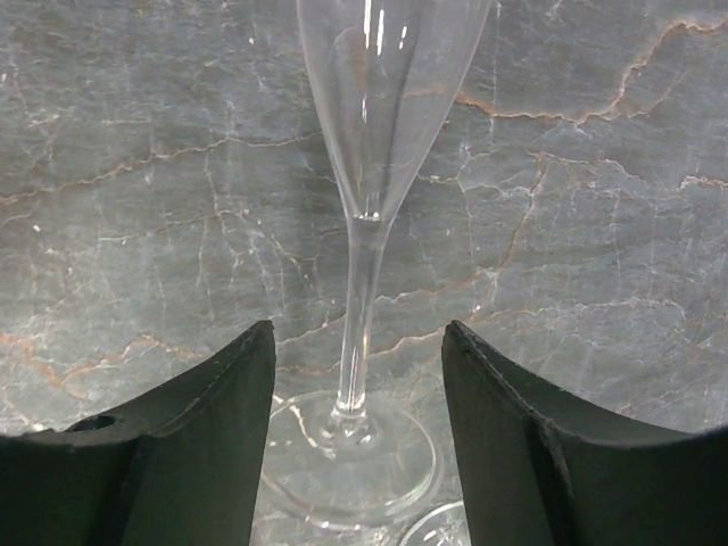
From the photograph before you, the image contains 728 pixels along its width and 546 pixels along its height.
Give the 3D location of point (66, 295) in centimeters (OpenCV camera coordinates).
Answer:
(-10.3, 0.8, 16.8)

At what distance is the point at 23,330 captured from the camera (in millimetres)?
170

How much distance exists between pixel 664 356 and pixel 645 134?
0.364 ft

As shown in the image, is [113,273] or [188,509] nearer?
[188,509]

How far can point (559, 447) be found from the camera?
0.061 meters

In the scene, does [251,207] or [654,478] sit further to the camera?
[251,207]

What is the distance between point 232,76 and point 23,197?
0.251 feet

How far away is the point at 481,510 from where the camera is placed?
0.101m

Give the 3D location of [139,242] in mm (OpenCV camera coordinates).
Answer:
(-77, -10, 167)

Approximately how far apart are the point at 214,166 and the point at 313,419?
11.1 centimetres

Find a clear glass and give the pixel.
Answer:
(362,273)

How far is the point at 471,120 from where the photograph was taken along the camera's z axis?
6.88 inches

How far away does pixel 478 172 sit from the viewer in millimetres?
183

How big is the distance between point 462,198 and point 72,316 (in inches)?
5.78

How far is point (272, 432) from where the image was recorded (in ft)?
0.677

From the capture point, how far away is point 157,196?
16.3 cm

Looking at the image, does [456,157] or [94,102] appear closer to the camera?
[94,102]

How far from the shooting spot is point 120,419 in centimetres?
7.6
